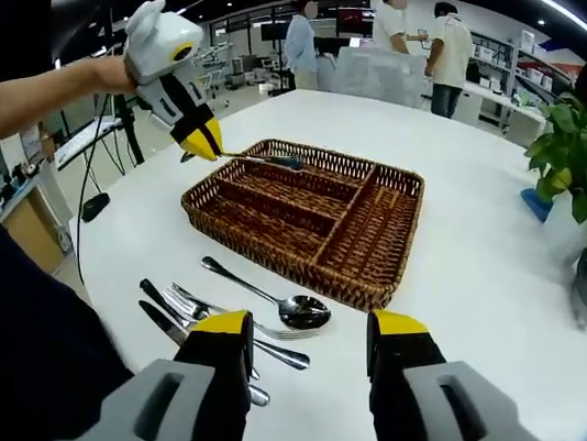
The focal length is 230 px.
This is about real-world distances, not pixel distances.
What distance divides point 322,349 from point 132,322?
0.862ft

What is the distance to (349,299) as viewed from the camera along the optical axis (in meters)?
0.253

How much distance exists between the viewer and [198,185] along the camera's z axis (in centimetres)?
38.4

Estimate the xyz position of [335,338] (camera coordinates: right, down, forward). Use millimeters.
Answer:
(46, 134, 235)

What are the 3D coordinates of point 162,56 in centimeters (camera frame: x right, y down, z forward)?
(-12.7, -15.0, 15.0)

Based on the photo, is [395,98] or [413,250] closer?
[413,250]

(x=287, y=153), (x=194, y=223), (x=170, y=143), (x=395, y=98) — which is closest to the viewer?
(x=194, y=223)

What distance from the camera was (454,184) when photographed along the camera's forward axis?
420 millimetres

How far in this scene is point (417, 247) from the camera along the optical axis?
313mm

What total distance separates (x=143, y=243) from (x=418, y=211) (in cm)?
45.8

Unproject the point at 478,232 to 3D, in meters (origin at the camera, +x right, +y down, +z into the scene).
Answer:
(0.329, 0.026, 0.317)

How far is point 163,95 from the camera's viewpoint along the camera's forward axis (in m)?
0.198

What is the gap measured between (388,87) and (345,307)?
3.386 feet

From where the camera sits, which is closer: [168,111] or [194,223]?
[168,111]

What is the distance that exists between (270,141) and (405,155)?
1.080 feet

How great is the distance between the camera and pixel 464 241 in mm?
308

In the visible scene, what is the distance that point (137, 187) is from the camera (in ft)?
1.640

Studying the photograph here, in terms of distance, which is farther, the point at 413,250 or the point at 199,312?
the point at 413,250

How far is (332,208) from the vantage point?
379 mm

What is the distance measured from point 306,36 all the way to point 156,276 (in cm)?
259.4

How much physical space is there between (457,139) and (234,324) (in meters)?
0.825

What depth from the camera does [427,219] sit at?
35.3 cm

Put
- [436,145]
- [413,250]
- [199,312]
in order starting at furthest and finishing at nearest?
[436,145] > [413,250] > [199,312]
